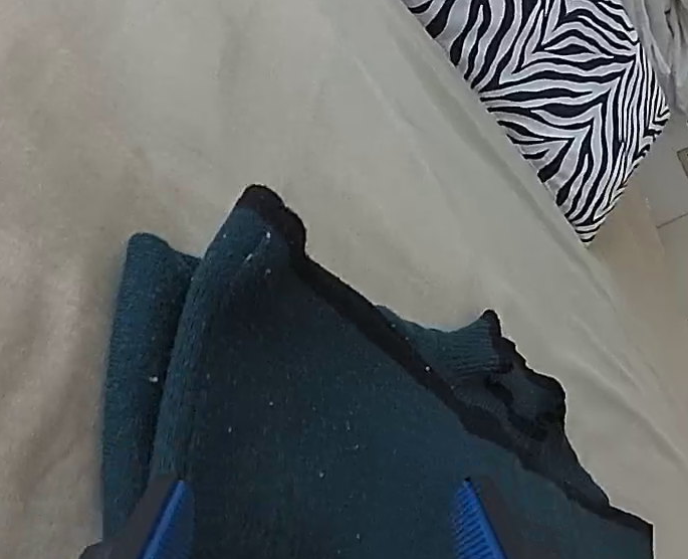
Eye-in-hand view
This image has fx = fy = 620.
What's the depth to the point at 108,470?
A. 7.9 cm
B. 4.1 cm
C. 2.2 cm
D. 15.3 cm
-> D. 15.3 cm
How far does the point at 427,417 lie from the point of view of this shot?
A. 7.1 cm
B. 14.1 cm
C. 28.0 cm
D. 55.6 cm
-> C. 28.0 cm
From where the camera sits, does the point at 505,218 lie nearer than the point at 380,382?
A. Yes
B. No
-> B. No
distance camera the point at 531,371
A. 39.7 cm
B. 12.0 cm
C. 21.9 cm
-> A. 39.7 cm
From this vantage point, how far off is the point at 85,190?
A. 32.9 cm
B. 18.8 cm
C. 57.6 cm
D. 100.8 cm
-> B. 18.8 cm
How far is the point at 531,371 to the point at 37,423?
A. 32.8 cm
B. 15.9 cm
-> A. 32.8 cm
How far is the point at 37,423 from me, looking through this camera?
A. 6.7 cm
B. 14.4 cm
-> B. 14.4 cm
